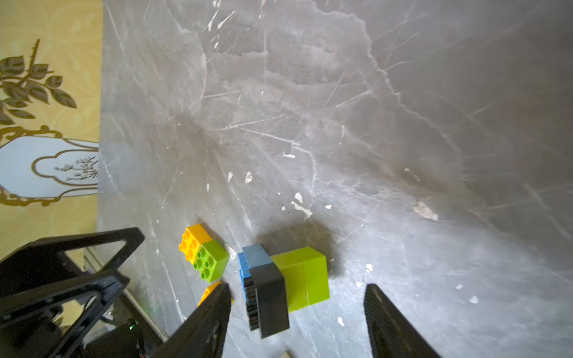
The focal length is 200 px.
1. i need the depth for the spot at (485, 247)
[A] 6.1 cm
[B] 18.5 cm
[C] 8.9 cm
[D] 12.8 cm
[D]
2. Compute the depth of the spot at (464, 271) in camera coordinates.
[A] 13.4 cm
[B] 6.1 cm
[C] 29.4 cm
[D] 64.6 cm
[A]
3. Range to the spot at (63, 99)?
[A] 26.0 cm
[B] 112.1 cm
[C] 68.9 cm
[D] 42.3 cm
[D]
4. Who's closer to the camera, the spot at (64, 158) or the spot at (304, 176)?
[A] the spot at (304, 176)
[B] the spot at (64, 158)
[A]
5. Compare the depth of the spot at (145, 78) and the spot at (95, 79). Which is farther?
[A] the spot at (95, 79)
[B] the spot at (145, 78)
[A]
6. The spot at (63, 99) is how far from the spot at (64, 158)?
[A] 2.7 cm
[B] 5.7 cm
[C] 25.3 cm
[D] 12.1 cm
[D]
